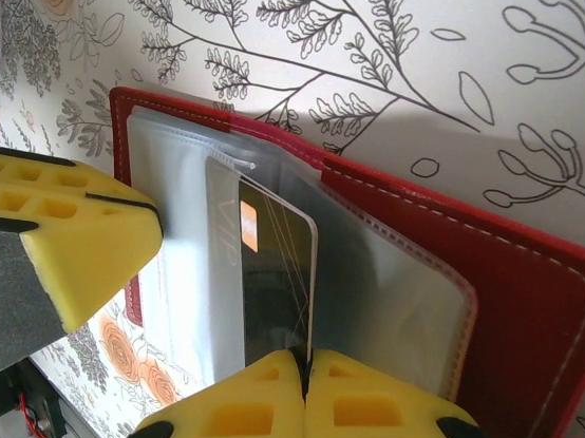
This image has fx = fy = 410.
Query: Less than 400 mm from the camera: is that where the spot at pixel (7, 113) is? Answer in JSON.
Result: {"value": true}
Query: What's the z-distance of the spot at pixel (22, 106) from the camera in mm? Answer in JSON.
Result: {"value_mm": 229}
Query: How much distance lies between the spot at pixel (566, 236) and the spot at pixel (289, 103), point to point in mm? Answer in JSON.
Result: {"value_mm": 69}
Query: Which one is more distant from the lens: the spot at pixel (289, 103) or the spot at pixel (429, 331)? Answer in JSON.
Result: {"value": "spot at pixel (289, 103)"}
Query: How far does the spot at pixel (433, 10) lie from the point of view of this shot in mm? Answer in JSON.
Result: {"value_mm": 77}
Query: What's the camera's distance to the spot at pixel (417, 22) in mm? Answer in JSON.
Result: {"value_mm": 80}
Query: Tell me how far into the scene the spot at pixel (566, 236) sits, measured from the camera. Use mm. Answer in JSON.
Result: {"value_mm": 74}
